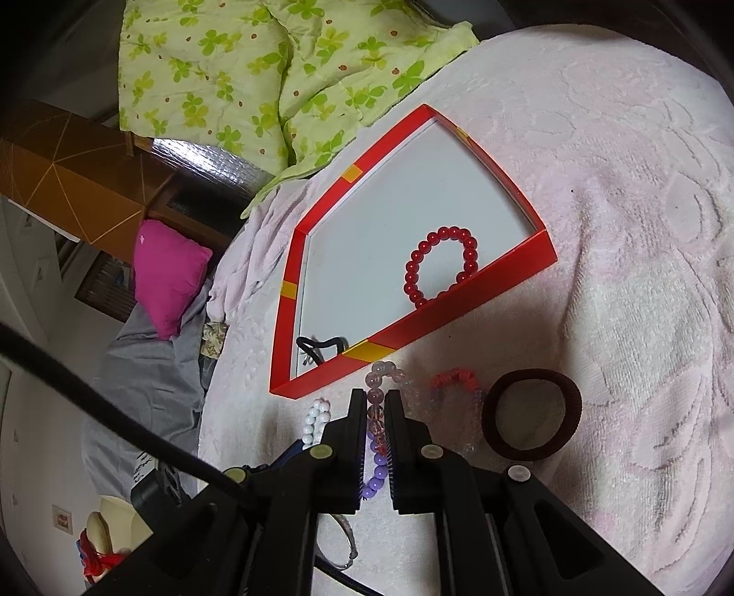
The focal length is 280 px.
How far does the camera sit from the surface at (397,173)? 28.3 cm
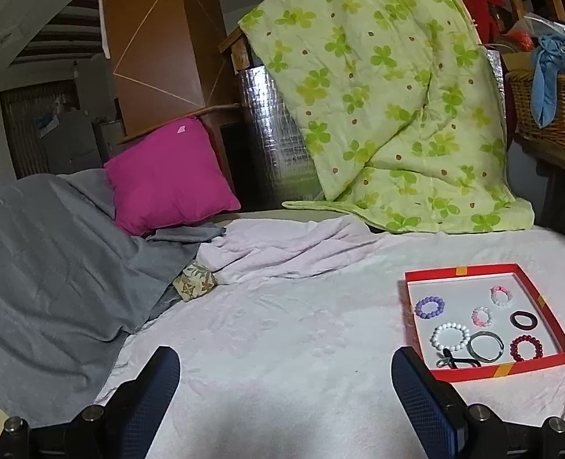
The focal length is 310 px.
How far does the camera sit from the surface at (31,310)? 47.3 cm
